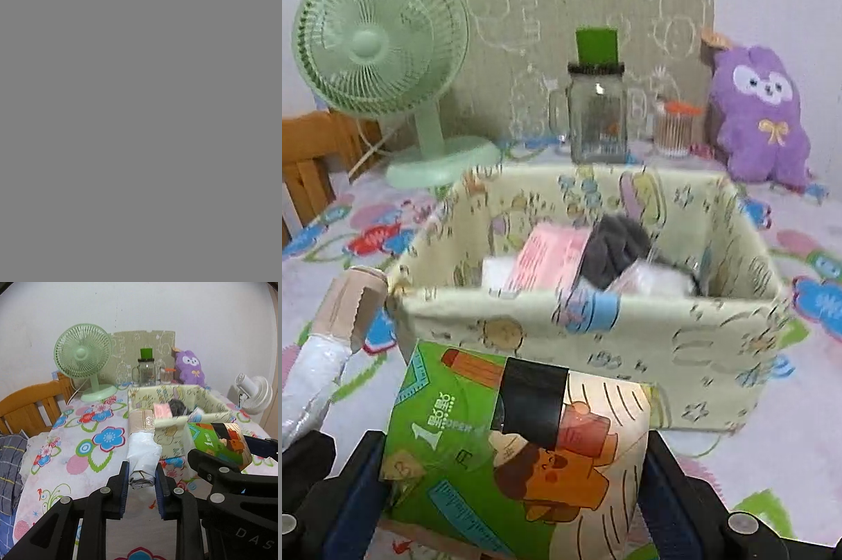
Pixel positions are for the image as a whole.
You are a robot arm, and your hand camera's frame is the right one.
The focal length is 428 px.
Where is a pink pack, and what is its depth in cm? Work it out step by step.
Pixel: (550, 258)
Edge pixels: (519, 252), (578, 269)
Apparent size = sqrt((578 - 519)^2 + (269 - 252)^2) = 61 px
Actual size ≈ 4.0 cm
Distance = focal length * actual size / apparent size = 428 * 4.0 / 61 = 28.1 cm
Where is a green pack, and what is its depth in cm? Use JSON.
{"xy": [516, 444], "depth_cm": 10.5}
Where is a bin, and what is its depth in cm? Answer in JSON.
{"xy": [723, 340], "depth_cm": 17.9}
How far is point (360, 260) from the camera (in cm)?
42.6
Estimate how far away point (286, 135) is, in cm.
67.6
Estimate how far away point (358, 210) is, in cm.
52.5
